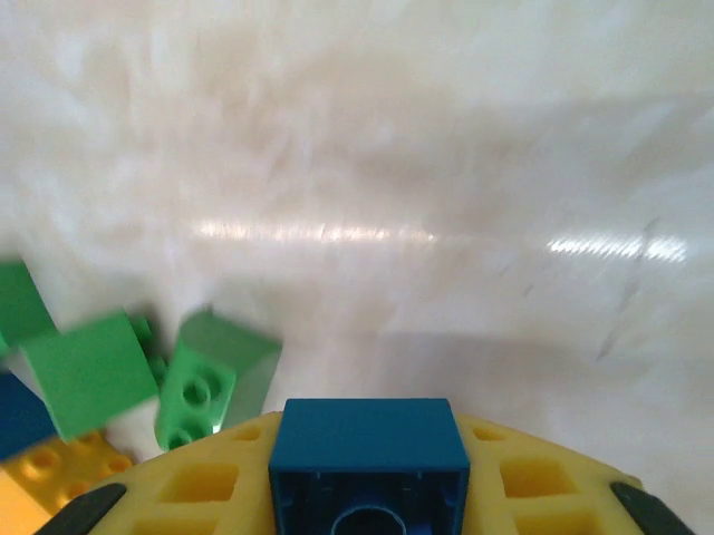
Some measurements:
**Where is the blue lego at [377, 467] left-right relative to the gripper fingers, and how far? Answer in centimeters. Tell me briefly.**
Something like 0.2 cm to the right.

**teleop check: sideways distance from claw to the square lego at [93, 372]? Answer in centimeters. Tell me briefly.**
8.1 cm to the left, roughly.

**How far does the camera sit from the blue lego at [377, 467]? Answer in centimeters. Answer in a sentence.**
I'd estimate 6.6 cm.

